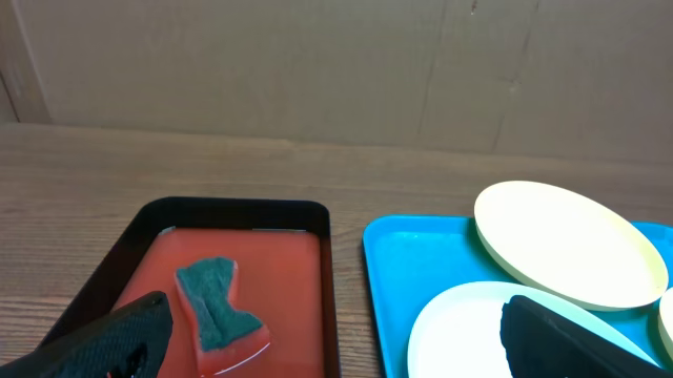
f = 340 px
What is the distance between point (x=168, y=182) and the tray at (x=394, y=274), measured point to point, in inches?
approx 12.8 inches
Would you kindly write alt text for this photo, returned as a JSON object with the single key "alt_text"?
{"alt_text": "Two trays on a wooden surface, one holding a green and red item and the other holding white dishes, with dark gripper fingers in the foreground."}
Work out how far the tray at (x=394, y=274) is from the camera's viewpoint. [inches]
It's about 13.2 inches away.
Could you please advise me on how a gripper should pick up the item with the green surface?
Close the fingers gently around its narrower middle and lift it straight up, since it may be soft.
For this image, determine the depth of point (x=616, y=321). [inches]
11.9 inches or so.
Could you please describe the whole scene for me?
A wooden surface holds two trays side by side, with a plain beige panel behind them. The left tray is reddish with a dark rim and has a green and red item in it, while the right tray is bright blue and has white dishes in or resting on it. Two dark gripper fingers reach in from the bottom of the view.
